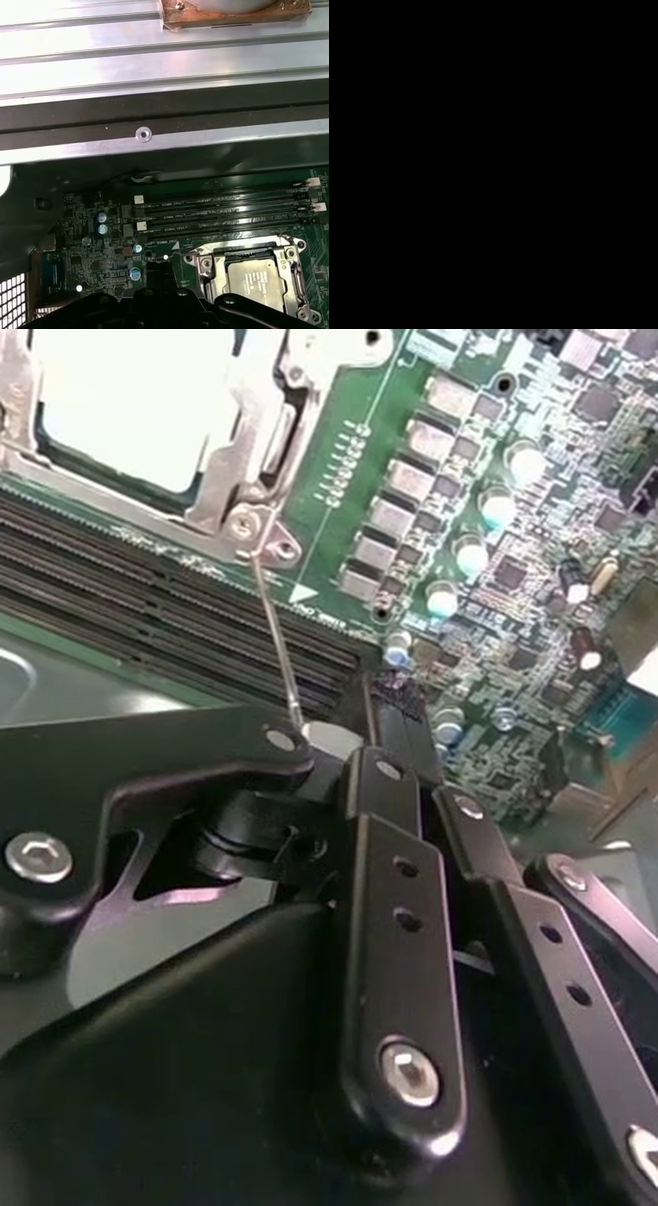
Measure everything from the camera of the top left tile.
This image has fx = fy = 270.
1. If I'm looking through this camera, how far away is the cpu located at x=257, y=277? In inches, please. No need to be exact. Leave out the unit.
8
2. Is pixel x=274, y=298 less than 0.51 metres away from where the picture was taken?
Yes
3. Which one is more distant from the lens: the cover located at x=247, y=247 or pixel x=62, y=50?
pixel x=62, y=50
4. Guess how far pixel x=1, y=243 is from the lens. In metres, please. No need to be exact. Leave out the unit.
0.11
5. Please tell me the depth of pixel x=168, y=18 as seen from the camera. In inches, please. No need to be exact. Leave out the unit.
11
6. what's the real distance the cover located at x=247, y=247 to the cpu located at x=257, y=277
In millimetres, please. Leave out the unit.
24
